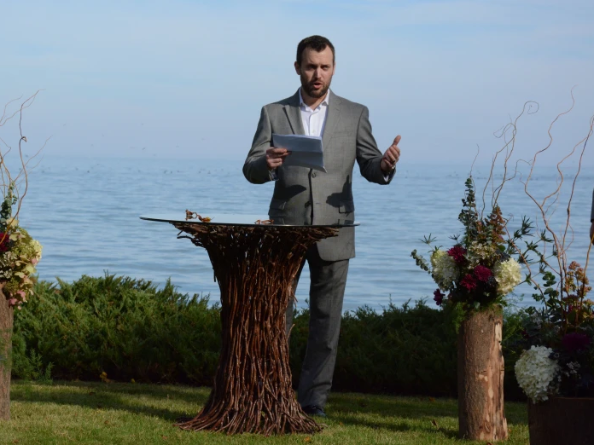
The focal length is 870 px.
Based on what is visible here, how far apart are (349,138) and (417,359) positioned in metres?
2.05

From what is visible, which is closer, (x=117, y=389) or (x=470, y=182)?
(x=470, y=182)

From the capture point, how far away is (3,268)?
16.6 ft

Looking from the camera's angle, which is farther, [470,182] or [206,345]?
[206,345]

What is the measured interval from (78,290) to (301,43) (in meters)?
3.49

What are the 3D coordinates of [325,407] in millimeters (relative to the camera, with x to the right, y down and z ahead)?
(191, 1234, 5804)

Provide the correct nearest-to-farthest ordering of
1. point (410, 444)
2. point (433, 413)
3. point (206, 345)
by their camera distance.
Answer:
1. point (410, 444)
2. point (433, 413)
3. point (206, 345)

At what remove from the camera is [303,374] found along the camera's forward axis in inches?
215

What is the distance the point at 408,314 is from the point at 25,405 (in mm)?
3247

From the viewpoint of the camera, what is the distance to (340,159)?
5325 millimetres

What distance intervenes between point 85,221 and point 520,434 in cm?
1840

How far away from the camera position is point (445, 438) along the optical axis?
4.93 m

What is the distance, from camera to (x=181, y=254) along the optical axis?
17500 mm

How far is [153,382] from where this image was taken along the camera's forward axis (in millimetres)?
6782

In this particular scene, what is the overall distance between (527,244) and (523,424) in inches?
49.9

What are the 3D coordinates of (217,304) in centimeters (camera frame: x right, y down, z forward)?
(-72, 74, 784)

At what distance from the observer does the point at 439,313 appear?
7.24m

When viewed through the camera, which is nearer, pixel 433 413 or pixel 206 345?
pixel 433 413

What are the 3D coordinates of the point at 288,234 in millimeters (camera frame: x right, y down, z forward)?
(-48, 62, 4660)

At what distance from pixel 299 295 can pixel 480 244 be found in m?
8.61

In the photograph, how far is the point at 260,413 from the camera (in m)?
4.83

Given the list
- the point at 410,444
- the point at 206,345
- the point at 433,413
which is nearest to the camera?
the point at 410,444

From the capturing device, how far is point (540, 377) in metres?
4.08
